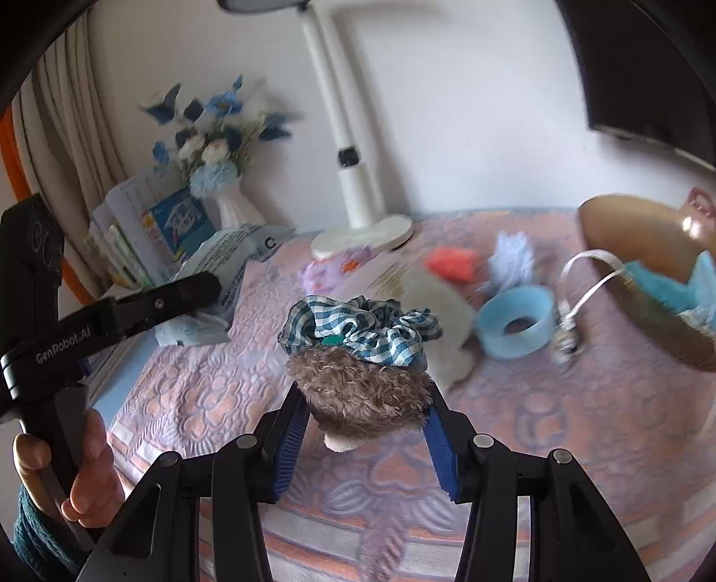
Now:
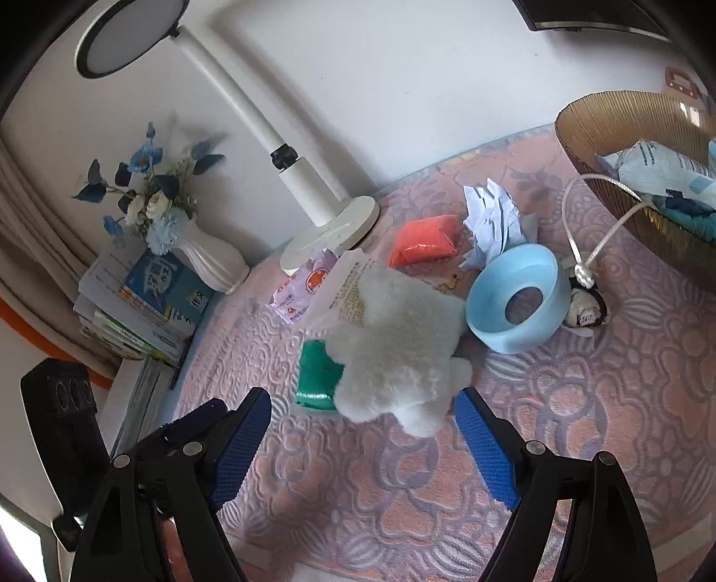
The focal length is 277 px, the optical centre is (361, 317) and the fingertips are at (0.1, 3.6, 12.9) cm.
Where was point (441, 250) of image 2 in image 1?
[463, 275]
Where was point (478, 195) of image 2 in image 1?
[508, 240]
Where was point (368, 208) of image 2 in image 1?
[404, 226]
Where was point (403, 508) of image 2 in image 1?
[397, 461]
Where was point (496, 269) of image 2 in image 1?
[505, 297]
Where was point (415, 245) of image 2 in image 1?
[444, 265]
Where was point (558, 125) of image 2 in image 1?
[580, 210]
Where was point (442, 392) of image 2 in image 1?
[447, 374]
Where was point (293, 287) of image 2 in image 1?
[328, 266]
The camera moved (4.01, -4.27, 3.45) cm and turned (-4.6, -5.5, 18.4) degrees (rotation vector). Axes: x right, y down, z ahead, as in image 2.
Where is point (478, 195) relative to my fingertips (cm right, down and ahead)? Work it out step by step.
In image 1: (508, 240)
Lens distortion: too large to triangulate
Depth by eye ~ 16.0 cm
Right of the camera ~ 7.8 cm
Down from the camera ~ -8.2 cm
Offset = (right, down, depth) - fingertips = (7.8, -8.2, 16.0) - (0.1, 3.6, 12.9) = (7.7, -11.8, 3.1) cm
Between the fingers? no
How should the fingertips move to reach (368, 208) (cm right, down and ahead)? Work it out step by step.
In image 1: (404, 226)
Lens distortion: small
Without the rotation = (404, 226) rotated by (4.6, 5.5, -18.4) degrees = (397, 186)
Disparity in x = 397 - 368 = 29 px
Pixels from centre = 397 - 361 = 36 px
Depth = (focal length * move right - pixels from centre * move ahead) / disparity = (277 * 4.01 - 36 * 3.45) / 29 = (1110.77 - 124.2) / 29 = 986.57 / 29 = 34.0 cm
Right of the camera ~ 0.9 cm
Down from the camera ~ -14.1 cm
Offset = (right, down, depth) - fingertips = (0.9, -14.1, 34.0) - (0.1, 3.6, 12.9) = (0.8, -17.7, 21.1) cm
Between the fingers? no
